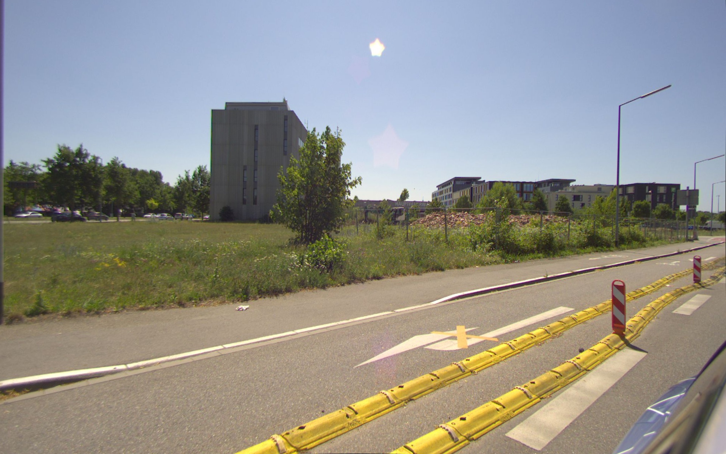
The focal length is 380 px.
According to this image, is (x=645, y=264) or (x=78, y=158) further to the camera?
(x=78, y=158)

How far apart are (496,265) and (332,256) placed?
619 cm

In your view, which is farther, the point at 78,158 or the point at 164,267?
the point at 78,158

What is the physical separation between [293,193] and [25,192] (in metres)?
85.2

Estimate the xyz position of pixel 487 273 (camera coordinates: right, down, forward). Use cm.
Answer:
(361, 136, 1044)

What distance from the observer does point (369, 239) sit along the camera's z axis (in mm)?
21226

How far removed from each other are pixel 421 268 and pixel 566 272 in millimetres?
4594

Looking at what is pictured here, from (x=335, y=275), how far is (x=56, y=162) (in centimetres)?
5930

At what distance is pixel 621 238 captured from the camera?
2217 centimetres

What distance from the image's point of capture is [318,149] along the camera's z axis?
16.0 metres

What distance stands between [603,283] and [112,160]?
6946cm

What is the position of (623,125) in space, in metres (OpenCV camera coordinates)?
(15.66, -5.48, 22.13)

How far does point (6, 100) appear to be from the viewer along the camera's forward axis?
473cm

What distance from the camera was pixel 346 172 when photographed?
56.2 feet

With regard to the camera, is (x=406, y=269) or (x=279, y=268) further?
(x=406, y=269)

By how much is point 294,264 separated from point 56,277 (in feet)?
15.0

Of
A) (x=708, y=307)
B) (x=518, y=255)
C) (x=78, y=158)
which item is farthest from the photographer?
(x=78, y=158)

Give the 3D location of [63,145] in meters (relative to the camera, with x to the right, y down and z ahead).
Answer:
(-40.91, -10.37, 52.19)

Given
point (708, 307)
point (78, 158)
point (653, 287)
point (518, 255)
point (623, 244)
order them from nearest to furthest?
point (708, 307), point (653, 287), point (518, 255), point (623, 244), point (78, 158)

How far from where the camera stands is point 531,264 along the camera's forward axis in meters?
13.1

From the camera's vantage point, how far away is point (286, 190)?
1698 centimetres

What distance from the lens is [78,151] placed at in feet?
167

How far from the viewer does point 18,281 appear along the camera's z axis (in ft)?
22.9
